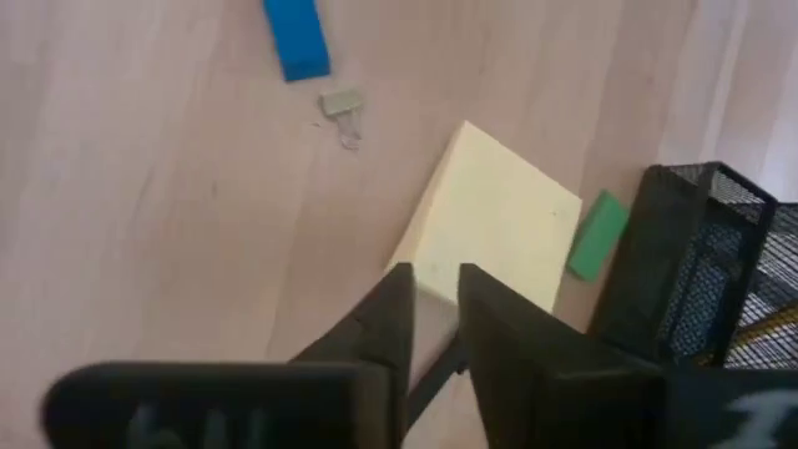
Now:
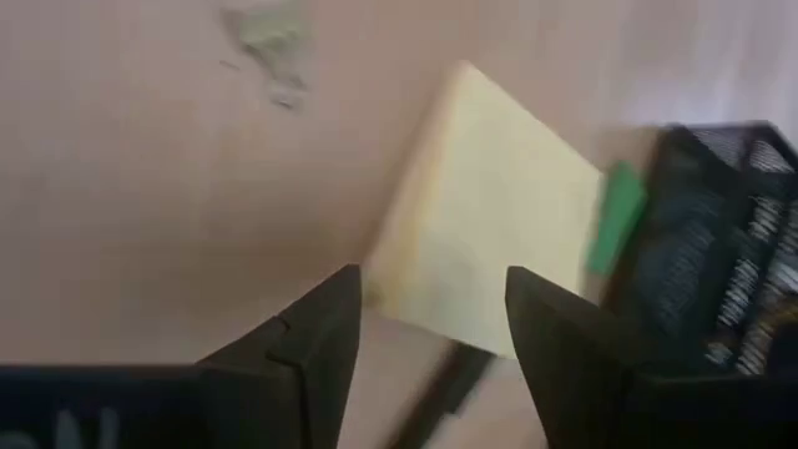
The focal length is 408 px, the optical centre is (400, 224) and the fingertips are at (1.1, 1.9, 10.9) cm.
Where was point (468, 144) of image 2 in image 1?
[469, 175]
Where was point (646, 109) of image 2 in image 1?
[627, 152]
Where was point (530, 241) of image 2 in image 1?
[516, 246]
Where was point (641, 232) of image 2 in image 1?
[622, 245]
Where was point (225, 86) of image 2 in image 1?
[315, 138]
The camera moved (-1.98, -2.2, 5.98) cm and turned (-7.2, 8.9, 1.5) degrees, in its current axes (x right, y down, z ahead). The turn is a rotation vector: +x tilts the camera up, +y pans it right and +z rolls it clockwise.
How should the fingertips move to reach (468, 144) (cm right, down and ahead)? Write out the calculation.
In image 1: (469, 175)
Lens distortion: small
With the camera's turn undone = (469, 175) rotated by (7.2, -8.9, -1.5) degrees = (404, 122)
Parallax in x = 404 - 468 = -64 px
Pixels from centre = 404 - 400 = 4 px
Depth = (focal length * move right - pixels from centre * move ahead) / parallax = (408 * (-1.98) - 4 * 5.98) / (-64) = (-807.84 - 23.92) / (-64) = -831.76 / (-64) = 13.0 cm
Right of the camera = (x - centre x) * depth / focal length = (468 - 400) * 13.0 / 408 = 2.2 cm
Down from the camera = (y - centre y) * depth / focal length = (144 - 224) * 13.0 / 408 = -2.5 cm
From the fingertips = (right, down, depth) - fingertips = (2.2, -2.5, 13.0) - (1.1, 1.9, 10.9) = (1.1, -4.4, 2.1) cm
If I closed now, would that point be between the fingertips? no
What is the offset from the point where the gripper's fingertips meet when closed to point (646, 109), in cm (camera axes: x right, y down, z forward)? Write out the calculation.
In image 1: (627, 152)
Lens distortion: small
With the camera's turn undone = (627, 152) rotated by (7.2, -8.9, -1.5) degrees = (553, 100)
Parallax in x = 553 - 646 = -93 px
Pixels from centre = 553 - 400 = 153 px
Depth = (focal length * move right - pixels from centre * move ahead) / parallax = (408 * (-1.98) - 153 * 5.98) / (-93) = (-807.84 - 914.94) / (-93) = -1722.78 / (-93) = 18.5 cm
Right of the camera ≈ 11.3 cm
Down from the camera ≈ -5.3 cm
From the fingertips = (right, down, depth) - fingertips = (11.3, -5.3, 18.5) - (1.1, 1.9, 10.9) = (10.2, -7.2, 7.6) cm
If I closed now, would that point be between the fingertips? no
